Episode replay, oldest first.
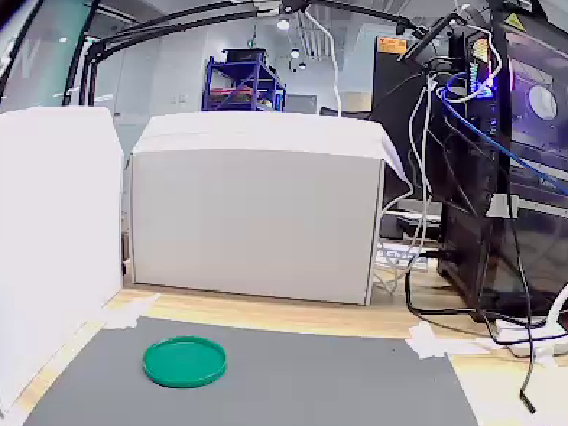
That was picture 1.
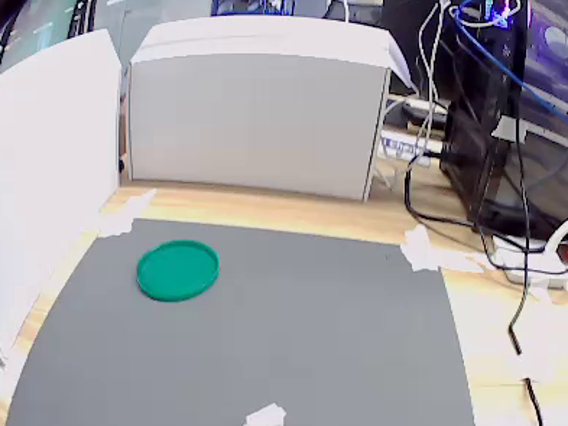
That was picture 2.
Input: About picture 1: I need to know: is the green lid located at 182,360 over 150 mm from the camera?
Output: Yes.
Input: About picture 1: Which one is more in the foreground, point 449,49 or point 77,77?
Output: Point 449,49.
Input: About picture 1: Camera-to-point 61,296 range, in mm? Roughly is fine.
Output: 374 mm.
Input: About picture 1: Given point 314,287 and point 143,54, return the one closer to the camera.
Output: Point 314,287.
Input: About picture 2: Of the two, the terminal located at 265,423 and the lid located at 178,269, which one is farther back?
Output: The lid.
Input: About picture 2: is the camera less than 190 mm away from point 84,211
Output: No.
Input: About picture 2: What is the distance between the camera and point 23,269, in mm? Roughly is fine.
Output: 311 mm.
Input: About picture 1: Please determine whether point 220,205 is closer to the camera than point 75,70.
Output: Yes.
